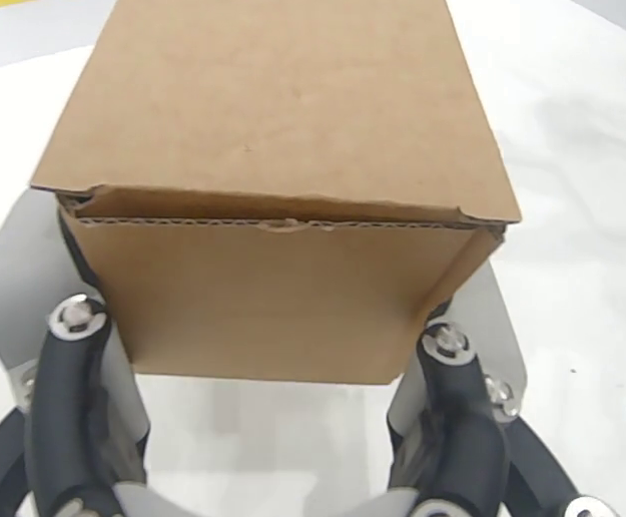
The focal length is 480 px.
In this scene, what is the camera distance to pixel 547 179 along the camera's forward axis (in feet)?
0.998

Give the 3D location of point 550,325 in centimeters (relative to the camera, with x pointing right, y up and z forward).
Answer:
(11.2, -3.1, 23.9)

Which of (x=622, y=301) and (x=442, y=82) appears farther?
(x=622, y=301)

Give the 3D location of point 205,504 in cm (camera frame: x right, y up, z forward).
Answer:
(-3.8, -8.6, 17.0)

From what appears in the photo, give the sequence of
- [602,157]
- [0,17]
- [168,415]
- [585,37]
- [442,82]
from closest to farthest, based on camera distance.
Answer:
[442,82] < [168,415] < [602,157] < [585,37] < [0,17]

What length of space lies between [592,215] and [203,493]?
257 mm

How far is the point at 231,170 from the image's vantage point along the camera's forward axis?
0.259 feet

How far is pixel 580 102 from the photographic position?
14.31 inches

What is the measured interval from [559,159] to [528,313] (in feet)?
0.428

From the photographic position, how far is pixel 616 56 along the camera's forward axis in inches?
16.40

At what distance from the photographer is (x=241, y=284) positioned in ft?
0.314

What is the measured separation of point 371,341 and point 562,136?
0.285 metres

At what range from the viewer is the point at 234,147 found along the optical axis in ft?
0.270

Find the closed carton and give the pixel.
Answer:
(269, 124)

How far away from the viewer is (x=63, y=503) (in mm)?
62

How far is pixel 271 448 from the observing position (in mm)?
186

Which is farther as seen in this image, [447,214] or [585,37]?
[585,37]
